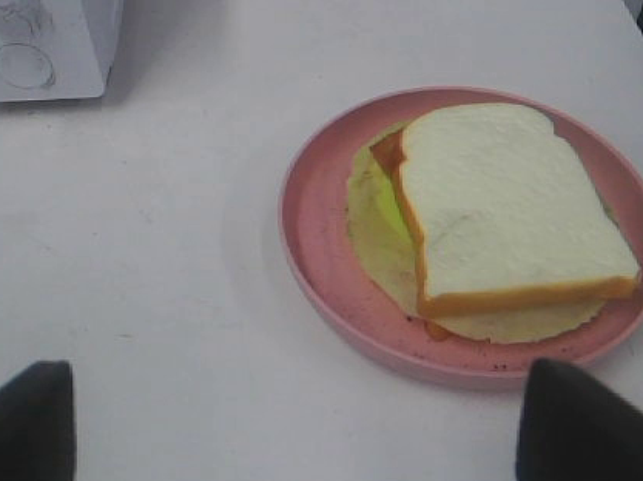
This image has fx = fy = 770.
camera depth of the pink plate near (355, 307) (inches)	16.7
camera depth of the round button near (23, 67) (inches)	19.4
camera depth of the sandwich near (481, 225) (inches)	15.8
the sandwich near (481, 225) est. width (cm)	13.0
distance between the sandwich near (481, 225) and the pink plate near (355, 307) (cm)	8.2
